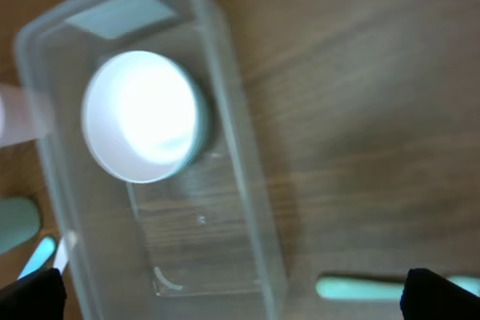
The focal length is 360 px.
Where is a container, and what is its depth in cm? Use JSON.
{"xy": [178, 269], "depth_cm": 40.9}
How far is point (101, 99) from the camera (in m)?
0.337
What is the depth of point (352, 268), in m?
0.343
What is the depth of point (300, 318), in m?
0.366
